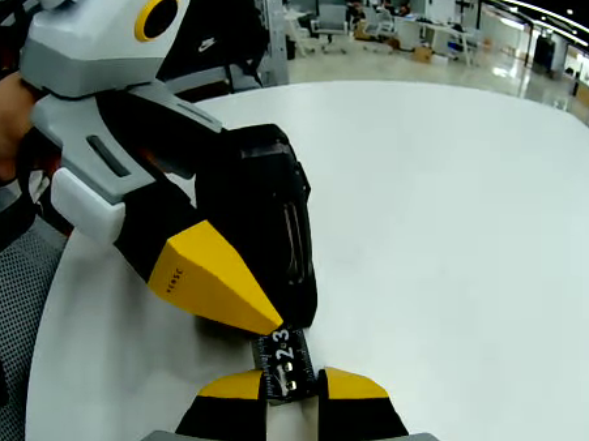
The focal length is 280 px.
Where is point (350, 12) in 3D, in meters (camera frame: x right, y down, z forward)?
(0.896, -3.380, 3.469)

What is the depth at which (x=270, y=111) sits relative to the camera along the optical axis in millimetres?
361

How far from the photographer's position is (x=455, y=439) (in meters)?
0.089

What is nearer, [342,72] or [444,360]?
[444,360]

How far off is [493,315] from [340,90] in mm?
388

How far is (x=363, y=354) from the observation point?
13.2 centimetres

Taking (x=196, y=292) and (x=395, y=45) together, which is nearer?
(x=196, y=292)

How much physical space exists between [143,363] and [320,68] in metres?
3.399

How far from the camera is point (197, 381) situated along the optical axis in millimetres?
125

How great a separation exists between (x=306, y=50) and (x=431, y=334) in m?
4.067

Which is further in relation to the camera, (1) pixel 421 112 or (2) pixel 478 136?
(1) pixel 421 112

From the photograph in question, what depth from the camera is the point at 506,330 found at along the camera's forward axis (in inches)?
5.00

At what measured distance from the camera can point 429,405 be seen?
106mm

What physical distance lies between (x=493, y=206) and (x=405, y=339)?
0.522 ft

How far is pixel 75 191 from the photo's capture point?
6.6 cm

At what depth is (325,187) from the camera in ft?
0.748

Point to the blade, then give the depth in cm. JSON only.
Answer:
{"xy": [289, 358], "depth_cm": 10.9}

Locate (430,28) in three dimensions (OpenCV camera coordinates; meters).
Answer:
(1.979, -2.862, 2.971)
